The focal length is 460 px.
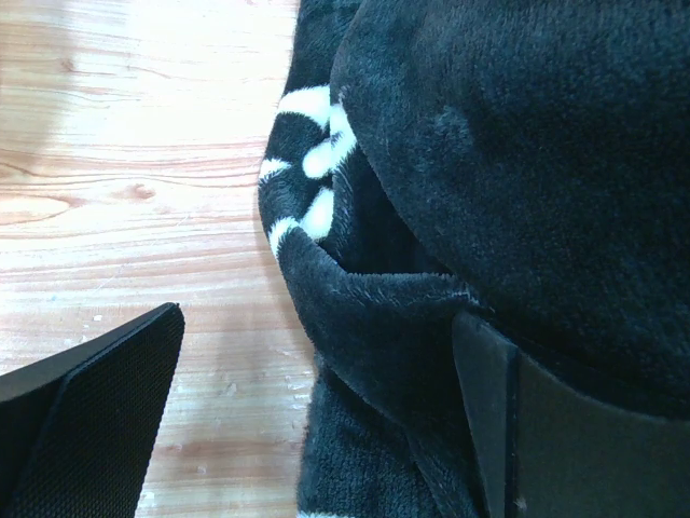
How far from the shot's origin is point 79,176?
20.3cm

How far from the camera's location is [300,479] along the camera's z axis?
17.1 cm

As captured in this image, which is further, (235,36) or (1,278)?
(235,36)

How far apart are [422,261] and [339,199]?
0.047m

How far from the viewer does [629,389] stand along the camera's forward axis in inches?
3.28

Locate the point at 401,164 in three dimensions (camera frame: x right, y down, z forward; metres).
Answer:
(0.018, -0.029, 0.145)

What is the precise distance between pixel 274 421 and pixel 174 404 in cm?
3.8

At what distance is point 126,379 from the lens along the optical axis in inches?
4.25

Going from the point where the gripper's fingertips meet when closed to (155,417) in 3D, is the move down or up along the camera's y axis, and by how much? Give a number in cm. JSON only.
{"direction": "down", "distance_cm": 2.5}

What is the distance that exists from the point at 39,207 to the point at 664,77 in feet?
0.715

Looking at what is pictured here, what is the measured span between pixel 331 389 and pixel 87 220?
4.95 inches

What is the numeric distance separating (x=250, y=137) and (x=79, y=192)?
0.269 feet

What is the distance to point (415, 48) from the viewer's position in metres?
0.150

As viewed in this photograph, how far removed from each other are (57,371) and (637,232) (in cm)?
11.0

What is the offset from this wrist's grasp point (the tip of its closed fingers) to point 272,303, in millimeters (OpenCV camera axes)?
(-22, 0, 48)

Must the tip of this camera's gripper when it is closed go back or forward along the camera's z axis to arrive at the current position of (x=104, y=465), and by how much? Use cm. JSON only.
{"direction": "back", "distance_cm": 5.1}

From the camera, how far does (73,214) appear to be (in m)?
0.196

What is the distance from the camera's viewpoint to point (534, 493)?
9.0 centimetres

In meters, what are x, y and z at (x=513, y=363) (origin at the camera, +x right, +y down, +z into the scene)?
(0.036, 0.022, 0.100)

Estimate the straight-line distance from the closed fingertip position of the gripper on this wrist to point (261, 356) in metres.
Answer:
0.050

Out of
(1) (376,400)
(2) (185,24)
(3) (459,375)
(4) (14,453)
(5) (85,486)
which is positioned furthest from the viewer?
(2) (185,24)

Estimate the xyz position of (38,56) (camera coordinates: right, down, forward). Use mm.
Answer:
(-154, -101, 227)

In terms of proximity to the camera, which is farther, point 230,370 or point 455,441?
point 230,370

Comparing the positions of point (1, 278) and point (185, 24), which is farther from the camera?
point (185, 24)

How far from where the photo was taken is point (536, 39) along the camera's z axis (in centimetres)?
9.6

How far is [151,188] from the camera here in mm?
208

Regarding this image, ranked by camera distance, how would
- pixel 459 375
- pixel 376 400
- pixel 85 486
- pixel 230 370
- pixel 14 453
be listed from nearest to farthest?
pixel 14 453
pixel 85 486
pixel 459 375
pixel 376 400
pixel 230 370
